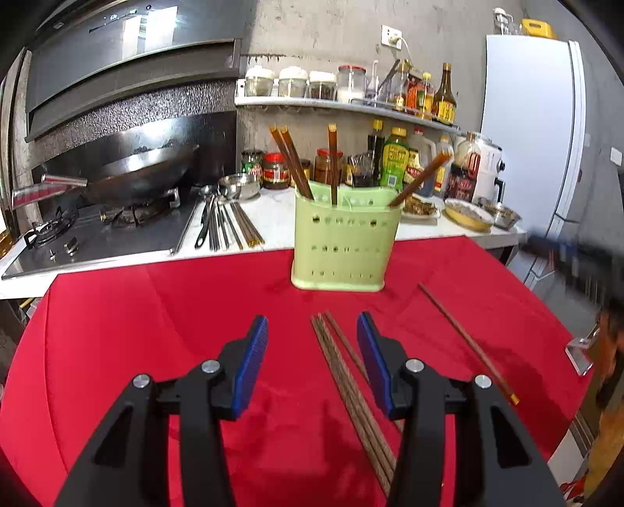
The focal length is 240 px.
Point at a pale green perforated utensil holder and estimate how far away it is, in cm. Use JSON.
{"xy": [343, 245], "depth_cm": 30.9}
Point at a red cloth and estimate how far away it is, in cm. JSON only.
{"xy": [141, 310], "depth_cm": 27.1}
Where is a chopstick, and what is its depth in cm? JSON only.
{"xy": [443, 157], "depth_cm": 19.6}
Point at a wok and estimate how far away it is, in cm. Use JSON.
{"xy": [137, 178], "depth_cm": 36.7}
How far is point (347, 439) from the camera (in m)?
0.172
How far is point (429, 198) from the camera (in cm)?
82.0
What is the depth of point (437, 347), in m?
0.262
